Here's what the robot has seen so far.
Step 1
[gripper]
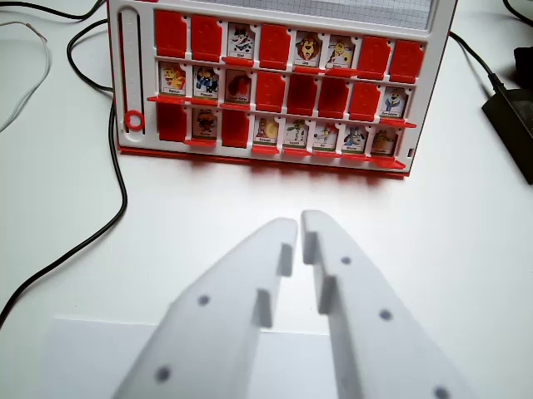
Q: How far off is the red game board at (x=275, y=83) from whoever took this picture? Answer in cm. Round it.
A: 28
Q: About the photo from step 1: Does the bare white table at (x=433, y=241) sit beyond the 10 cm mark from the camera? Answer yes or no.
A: Yes
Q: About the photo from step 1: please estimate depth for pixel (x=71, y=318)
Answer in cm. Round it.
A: 23
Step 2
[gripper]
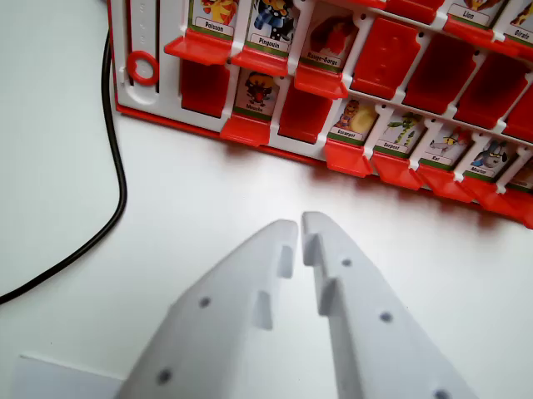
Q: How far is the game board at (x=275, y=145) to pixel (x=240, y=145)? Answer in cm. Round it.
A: 3
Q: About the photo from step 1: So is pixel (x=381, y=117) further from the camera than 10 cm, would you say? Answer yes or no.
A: Yes
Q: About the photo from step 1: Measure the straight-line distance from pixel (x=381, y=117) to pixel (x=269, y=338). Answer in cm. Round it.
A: 23
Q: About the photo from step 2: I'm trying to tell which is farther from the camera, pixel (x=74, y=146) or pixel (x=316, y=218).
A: pixel (x=74, y=146)
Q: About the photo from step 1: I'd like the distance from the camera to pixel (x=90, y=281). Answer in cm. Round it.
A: 24
